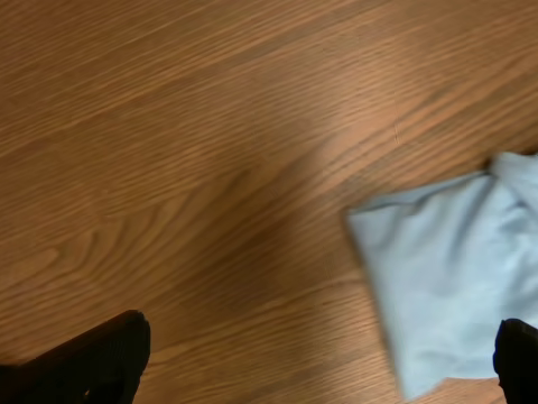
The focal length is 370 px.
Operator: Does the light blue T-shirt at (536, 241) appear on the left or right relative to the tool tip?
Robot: Right.
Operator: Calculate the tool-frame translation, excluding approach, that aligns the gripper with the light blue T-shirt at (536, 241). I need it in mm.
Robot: Right by 184 millimetres; down by 96 millimetres.
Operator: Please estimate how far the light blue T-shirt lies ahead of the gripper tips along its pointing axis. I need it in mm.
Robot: 196 millimetres.
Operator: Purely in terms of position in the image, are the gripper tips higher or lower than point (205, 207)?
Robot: Lower.
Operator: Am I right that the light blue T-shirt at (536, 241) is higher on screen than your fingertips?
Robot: Yes.
